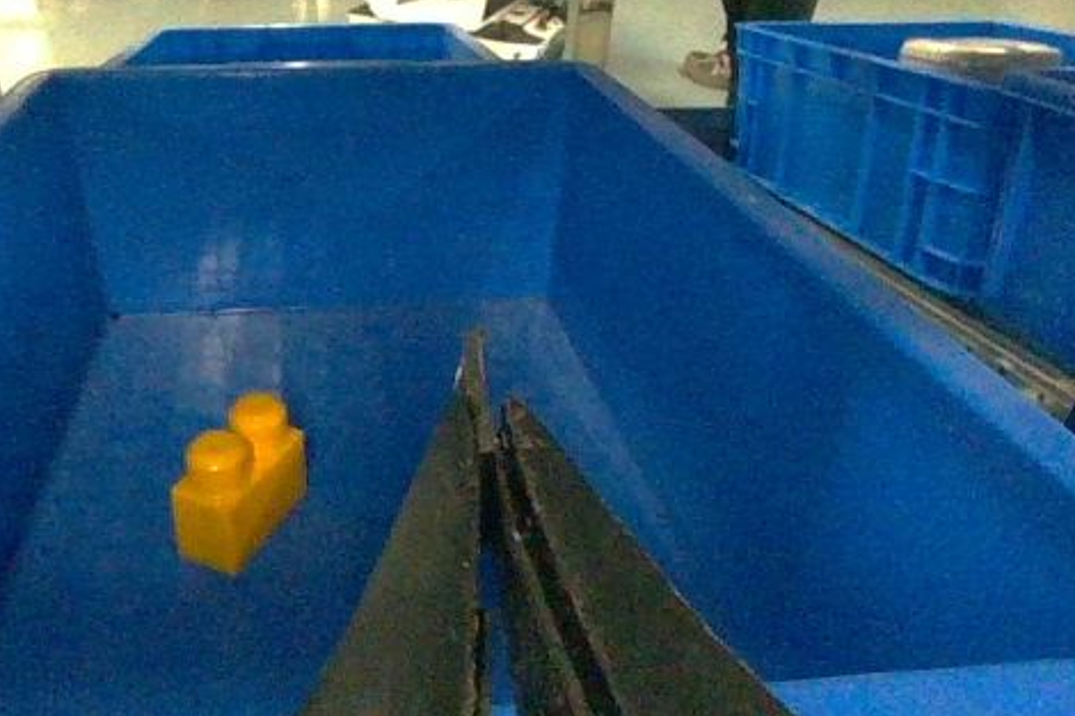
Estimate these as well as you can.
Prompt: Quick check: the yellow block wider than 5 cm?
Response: yes

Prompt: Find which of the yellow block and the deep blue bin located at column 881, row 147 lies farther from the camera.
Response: the deep blue bin

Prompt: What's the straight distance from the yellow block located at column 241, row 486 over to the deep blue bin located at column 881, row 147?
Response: 62.4 cm

